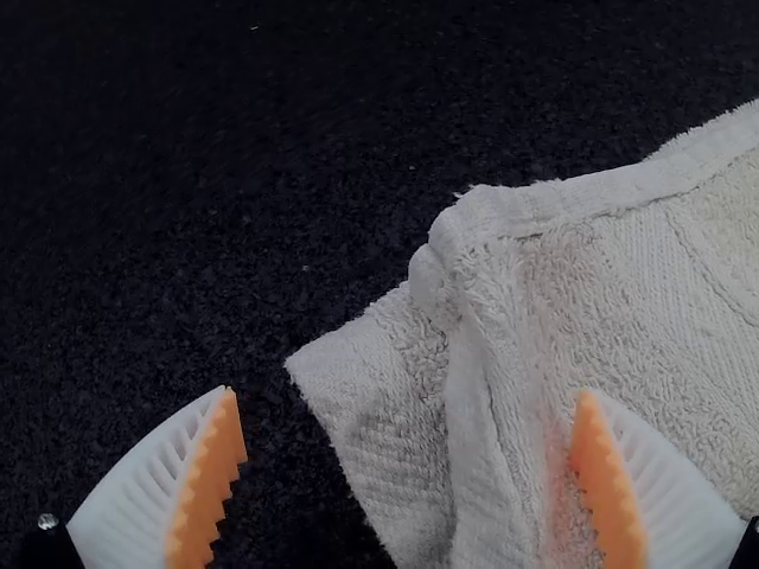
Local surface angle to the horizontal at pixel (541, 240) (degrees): 26
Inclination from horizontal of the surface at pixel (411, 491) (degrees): 10
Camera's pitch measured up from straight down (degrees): 29
